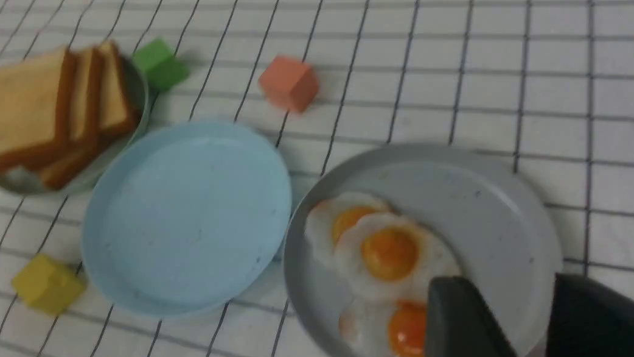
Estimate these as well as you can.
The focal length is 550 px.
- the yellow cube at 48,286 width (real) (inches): 1.9
